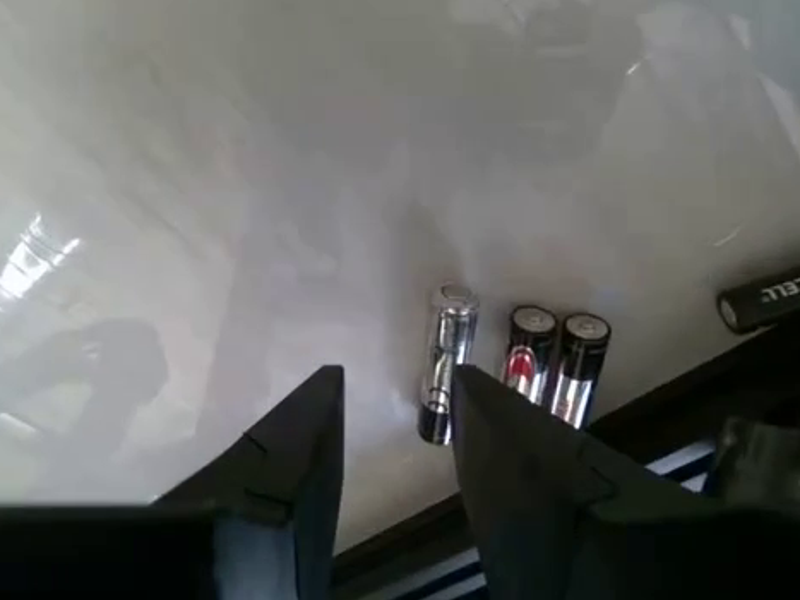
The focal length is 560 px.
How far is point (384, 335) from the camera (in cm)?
13.5
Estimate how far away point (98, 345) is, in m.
0.135
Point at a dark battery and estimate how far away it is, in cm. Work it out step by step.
Position in the image: (533, 323)
Endpoints: (505, 350), (551, 357)
Apparent size = √((551 - 505)² + (357 - 350)²) = 47 px
Physical size ≈ 1.0 cm
Depth = focal length · physical size / apparent size = 560 · 1.0 / 47 = 11.9 cm
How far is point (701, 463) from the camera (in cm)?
13.3
